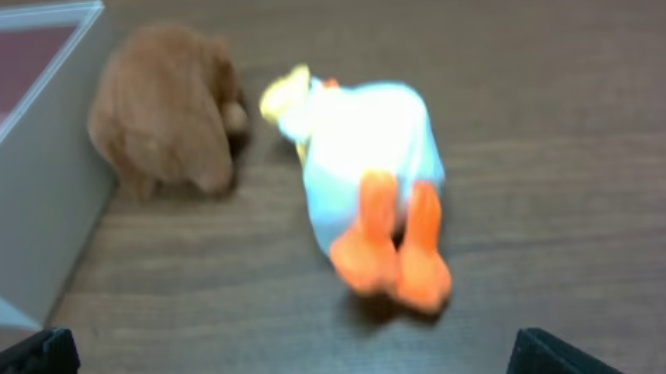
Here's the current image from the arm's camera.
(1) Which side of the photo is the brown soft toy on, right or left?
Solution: left
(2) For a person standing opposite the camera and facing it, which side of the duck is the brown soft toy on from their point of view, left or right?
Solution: right
